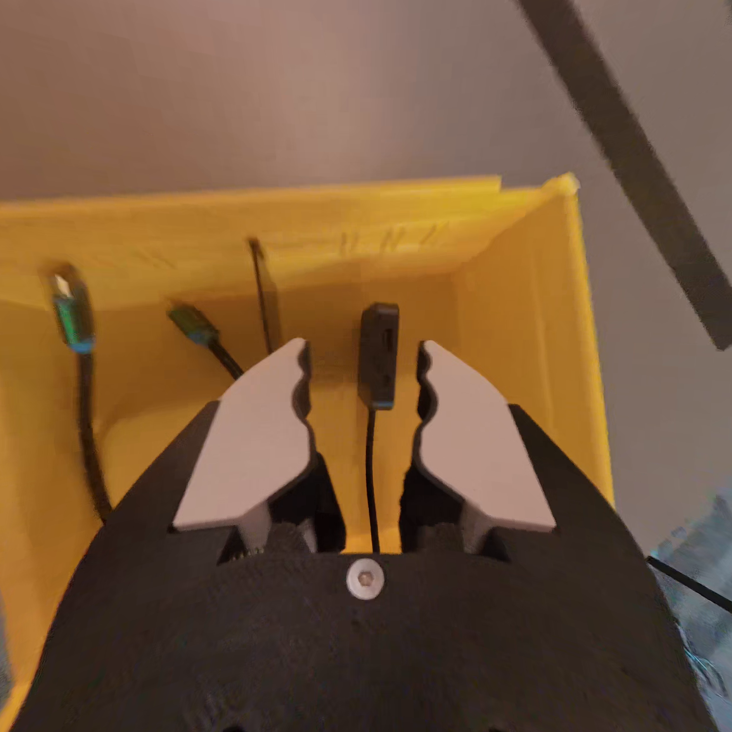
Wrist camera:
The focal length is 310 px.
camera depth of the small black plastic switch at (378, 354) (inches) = 6.8
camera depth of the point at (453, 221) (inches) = 6.0
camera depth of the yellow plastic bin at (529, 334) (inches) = 6.9
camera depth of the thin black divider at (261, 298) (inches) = 7.5
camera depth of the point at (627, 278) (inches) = 10.6
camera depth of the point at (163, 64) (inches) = 8.0
